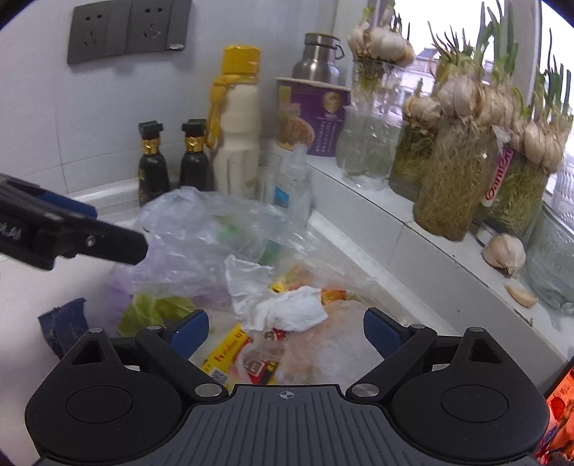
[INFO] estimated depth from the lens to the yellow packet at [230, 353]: 7.7 inches
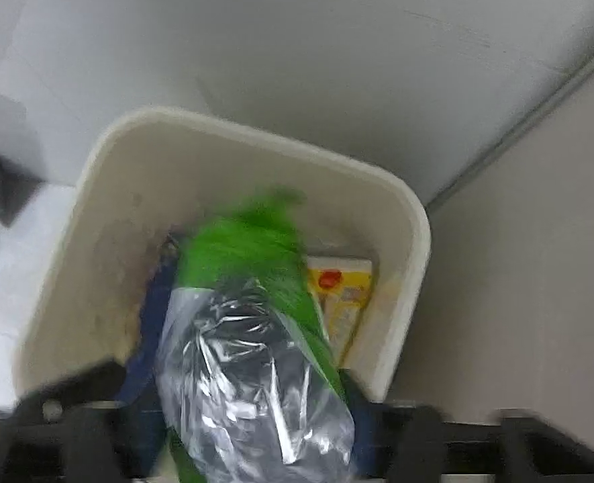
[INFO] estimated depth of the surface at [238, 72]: 9.8 inches
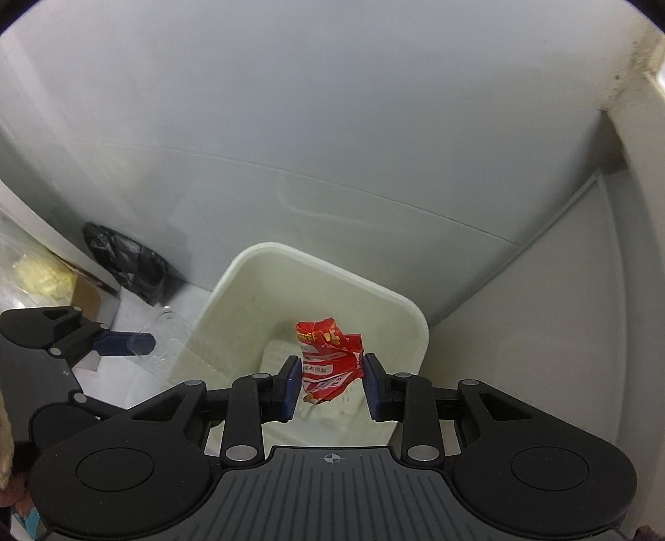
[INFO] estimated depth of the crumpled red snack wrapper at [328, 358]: 5.4 inches
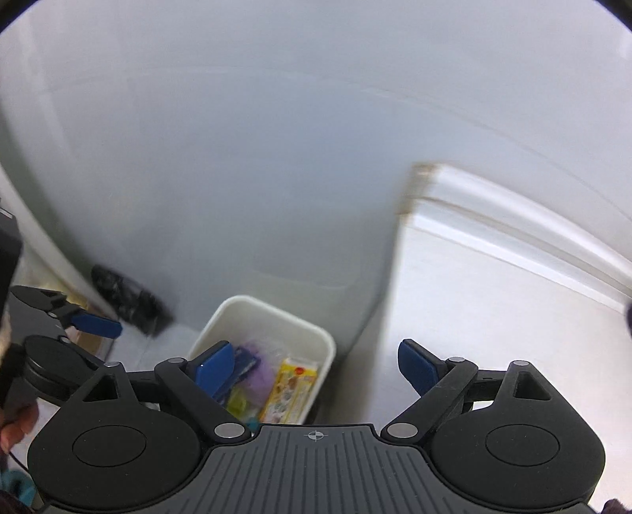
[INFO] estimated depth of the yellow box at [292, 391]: 21.8 inches
